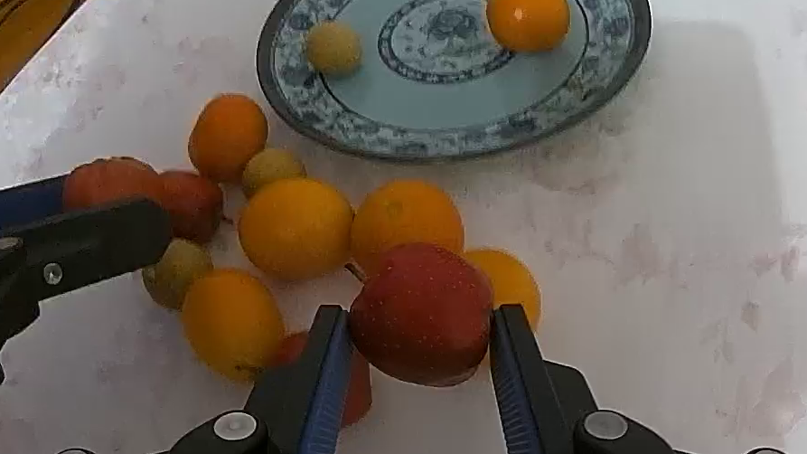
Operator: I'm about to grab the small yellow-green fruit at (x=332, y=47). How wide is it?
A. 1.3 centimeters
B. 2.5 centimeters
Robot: B.
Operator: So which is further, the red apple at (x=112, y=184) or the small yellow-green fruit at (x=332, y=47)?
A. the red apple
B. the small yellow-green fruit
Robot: B.
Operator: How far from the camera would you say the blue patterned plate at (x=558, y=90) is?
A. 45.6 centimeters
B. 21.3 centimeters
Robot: B.
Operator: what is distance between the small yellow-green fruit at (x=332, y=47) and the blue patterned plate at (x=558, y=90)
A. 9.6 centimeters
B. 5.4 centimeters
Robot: A.
